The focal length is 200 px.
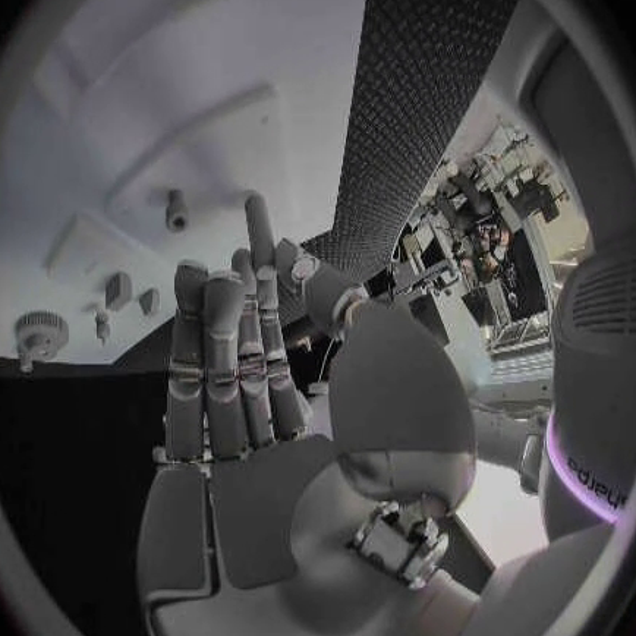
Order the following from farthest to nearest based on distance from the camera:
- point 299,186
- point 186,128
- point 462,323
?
1. point 462,323
2. point 299,186
3. point 186,128

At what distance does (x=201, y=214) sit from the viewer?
4.92 inches

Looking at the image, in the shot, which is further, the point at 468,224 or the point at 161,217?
the point at 468,224

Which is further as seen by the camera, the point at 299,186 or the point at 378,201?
the point at 378,201

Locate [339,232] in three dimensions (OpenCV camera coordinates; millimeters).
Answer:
(32, -102, 283)

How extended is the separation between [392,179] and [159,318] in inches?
13.04

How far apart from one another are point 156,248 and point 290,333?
50.62 inches

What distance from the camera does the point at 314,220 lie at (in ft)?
0.712

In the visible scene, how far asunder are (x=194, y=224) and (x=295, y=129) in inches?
3.68

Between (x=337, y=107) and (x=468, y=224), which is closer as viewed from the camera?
(x=337, y=107)

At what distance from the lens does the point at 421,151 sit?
18.0cm

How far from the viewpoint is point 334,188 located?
18.5cm

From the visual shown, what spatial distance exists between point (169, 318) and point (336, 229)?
25.7 centimetres

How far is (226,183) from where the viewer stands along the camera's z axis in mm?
119

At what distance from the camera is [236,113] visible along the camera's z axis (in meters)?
0.080

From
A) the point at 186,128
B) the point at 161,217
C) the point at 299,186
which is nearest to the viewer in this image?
the point at 186,128

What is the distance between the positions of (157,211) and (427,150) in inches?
10.49

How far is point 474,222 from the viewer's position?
6.341 ft

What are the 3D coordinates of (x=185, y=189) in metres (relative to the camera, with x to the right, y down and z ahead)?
(-0.084, -0.067, 0.099)

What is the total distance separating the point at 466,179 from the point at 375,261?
2.437m

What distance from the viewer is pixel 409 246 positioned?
1.241 meters

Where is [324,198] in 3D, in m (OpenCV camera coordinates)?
(0.008, -0.100, 0.193)

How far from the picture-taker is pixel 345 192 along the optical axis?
0.687 feet
